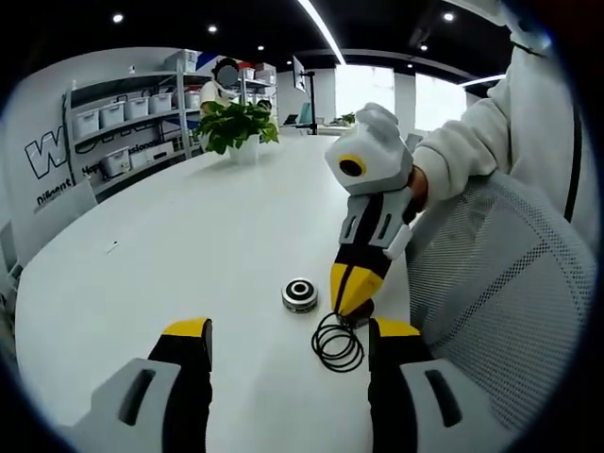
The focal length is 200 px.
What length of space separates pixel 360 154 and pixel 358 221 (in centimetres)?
7.1

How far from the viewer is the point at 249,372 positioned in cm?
15.5

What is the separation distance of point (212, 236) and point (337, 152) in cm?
28.5

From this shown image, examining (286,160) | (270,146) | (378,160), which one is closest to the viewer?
(378,160)

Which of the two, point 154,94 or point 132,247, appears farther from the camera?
point 154,94

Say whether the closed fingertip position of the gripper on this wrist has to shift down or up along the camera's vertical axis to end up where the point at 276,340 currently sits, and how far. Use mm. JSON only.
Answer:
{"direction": "down", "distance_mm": 56}

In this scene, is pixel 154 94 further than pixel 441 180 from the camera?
Yes

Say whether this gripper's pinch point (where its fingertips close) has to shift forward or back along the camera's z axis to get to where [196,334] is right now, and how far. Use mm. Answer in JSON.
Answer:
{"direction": "back", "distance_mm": 32}

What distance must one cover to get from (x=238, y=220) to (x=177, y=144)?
2543mm

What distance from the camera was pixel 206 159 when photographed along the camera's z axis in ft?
3.400

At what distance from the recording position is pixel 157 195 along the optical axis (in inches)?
23.55

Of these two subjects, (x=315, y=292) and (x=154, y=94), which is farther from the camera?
(x=154, y=94)

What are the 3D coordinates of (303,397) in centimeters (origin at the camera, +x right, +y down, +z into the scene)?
(0.4, 14.9, 13.3)

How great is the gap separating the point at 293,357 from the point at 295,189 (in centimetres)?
43.8

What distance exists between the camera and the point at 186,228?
388mm

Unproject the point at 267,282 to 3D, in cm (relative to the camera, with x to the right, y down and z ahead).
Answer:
(-4.2, 6.9, 26.0)

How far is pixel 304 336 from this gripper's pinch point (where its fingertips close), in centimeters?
9.2

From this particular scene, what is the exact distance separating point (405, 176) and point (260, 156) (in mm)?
922

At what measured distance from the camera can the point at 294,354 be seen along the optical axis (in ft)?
0.570

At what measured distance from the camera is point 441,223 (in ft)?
0.872

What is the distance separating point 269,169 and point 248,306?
23.82 inches

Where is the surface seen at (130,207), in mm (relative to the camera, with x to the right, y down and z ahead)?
(-616, -88, 537)

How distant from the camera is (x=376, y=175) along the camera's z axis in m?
0.169

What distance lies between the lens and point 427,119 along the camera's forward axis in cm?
376.8

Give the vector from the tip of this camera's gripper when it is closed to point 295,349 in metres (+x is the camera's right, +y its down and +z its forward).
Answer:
(-0.007, 0.062, 0.063)

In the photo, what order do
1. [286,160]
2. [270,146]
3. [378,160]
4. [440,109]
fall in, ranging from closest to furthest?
[378,160] < [286,160] < [270,146] < [440,109]

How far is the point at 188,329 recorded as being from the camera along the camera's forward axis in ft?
0.281
